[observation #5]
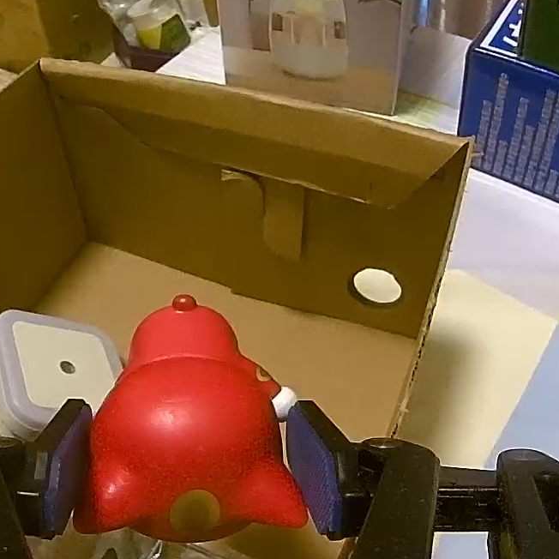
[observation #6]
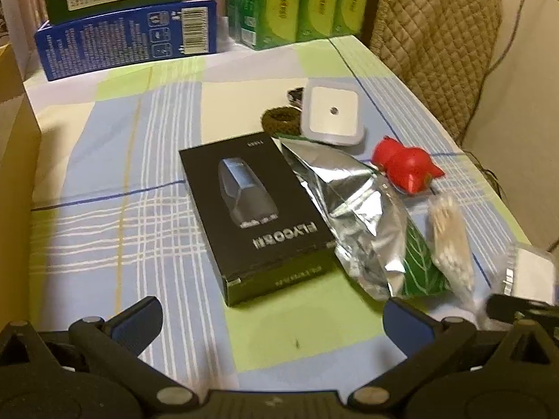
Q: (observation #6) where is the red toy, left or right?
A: Right
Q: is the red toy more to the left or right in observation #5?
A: Left
